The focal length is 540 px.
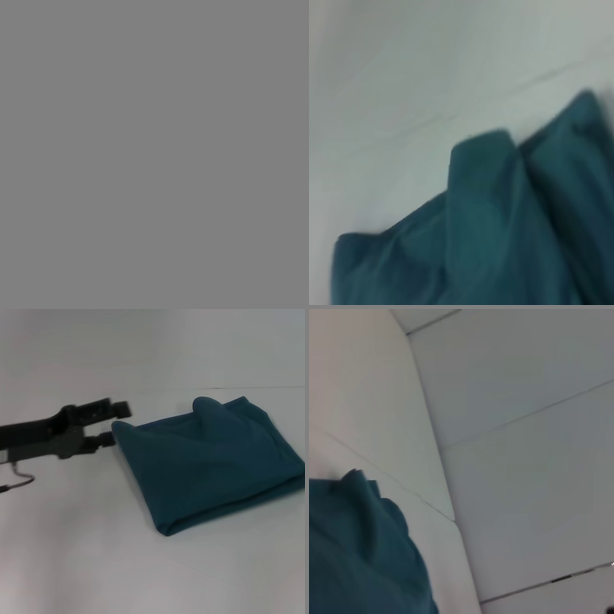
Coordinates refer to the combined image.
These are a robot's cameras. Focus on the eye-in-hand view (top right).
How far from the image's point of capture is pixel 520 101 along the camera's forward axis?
1.512ft

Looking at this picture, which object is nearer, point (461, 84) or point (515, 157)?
point (515, 157)

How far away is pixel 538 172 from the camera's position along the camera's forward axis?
0.372 meters

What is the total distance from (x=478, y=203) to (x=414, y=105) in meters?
0.235

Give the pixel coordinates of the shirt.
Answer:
[514,275]

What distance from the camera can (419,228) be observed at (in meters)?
0.456

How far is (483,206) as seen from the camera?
14.71 inches

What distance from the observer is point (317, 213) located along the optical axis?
0.629 meters

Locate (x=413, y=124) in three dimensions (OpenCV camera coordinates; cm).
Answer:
(-5.2, -3.0, 57.1)

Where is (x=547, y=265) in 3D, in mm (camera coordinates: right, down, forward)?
(50, 66, 314)

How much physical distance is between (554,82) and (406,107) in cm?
20.7

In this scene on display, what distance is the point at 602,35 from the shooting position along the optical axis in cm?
42.6

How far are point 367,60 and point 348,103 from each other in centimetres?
6.8

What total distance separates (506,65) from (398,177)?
15.6cm

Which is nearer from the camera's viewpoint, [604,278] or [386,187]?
[604,278]

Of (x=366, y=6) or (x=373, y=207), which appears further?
(x=366, y=6)

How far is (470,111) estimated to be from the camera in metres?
0.506

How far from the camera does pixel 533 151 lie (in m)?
0.393
